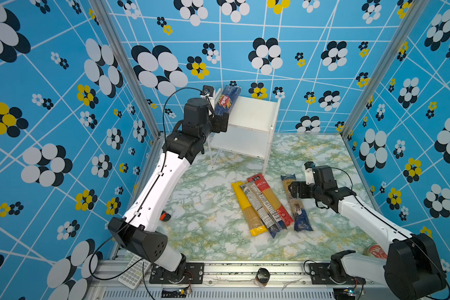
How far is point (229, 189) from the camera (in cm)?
98.6
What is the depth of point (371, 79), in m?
0.962
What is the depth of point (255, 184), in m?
0.954
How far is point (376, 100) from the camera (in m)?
0.986
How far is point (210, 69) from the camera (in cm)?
94.8
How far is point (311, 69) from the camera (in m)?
0.947
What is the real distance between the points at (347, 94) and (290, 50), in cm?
41.2
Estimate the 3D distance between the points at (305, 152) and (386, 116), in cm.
41.0
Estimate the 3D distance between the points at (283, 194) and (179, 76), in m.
0.780
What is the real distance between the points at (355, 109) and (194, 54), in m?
0.904
